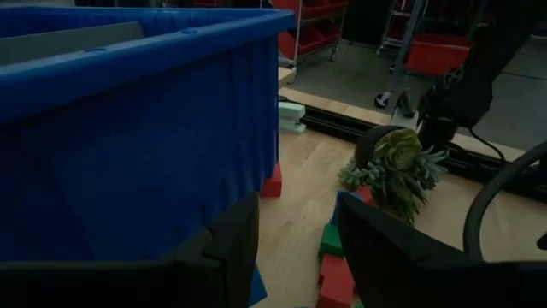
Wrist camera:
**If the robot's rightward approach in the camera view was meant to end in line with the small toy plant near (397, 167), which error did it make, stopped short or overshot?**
stopped short

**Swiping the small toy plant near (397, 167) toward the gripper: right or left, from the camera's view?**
left

